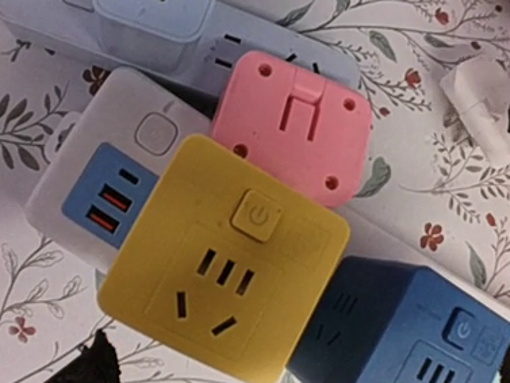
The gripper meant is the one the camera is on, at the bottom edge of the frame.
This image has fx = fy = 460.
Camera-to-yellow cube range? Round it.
Around 13 centimeters.

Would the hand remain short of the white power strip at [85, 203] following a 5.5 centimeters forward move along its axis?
Yes

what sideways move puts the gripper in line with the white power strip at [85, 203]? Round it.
9 centimeters left, roughly.

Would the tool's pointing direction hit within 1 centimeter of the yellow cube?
No

